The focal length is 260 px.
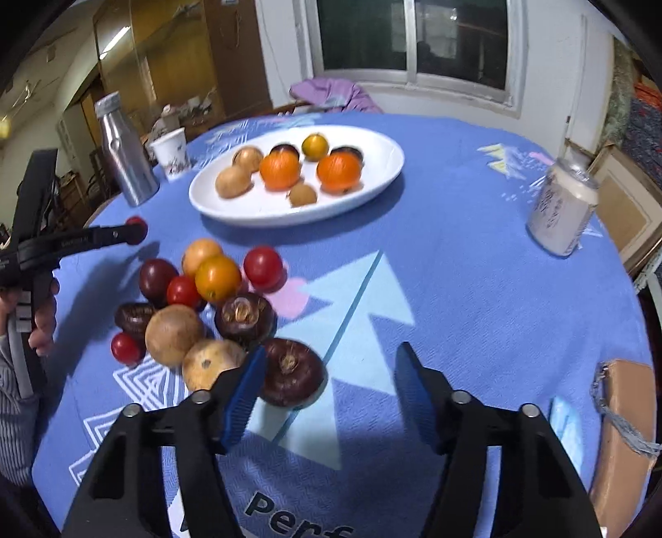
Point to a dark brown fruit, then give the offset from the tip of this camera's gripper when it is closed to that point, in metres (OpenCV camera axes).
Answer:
[291,372], offset (-0.023, 0.012, 0.003)

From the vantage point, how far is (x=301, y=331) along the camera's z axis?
17.1 cm

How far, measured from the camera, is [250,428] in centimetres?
12.9

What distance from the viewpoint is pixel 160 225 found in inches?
11.19

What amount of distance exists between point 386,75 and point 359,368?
1512 mm

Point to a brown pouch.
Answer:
(625,414)

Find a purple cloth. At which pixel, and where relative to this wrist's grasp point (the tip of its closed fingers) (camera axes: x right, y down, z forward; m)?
[331, 93], offset (-0.007, -0.865, 0.766)

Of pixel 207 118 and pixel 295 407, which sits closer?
pixel 295 407

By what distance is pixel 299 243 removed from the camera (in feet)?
0.742

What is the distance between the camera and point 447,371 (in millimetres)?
141

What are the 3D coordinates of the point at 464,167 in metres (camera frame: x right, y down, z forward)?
(0.190, -0.165, 0.304)

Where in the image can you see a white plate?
(248, 213)

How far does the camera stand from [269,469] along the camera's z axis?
11.1 centimetres

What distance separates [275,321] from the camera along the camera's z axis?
6.99 inches

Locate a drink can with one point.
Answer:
(562, 207)

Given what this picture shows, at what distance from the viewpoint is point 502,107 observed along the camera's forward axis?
0.846 meters

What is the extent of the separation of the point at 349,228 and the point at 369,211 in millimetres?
33

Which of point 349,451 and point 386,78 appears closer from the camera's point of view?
point 349,451

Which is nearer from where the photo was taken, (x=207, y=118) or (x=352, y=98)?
(x=352, y=98)

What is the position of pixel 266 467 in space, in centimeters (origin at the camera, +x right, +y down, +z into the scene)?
(-3.7, 10.4, 11.2)

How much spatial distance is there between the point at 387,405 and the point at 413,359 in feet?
0.165

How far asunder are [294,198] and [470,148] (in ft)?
1.100
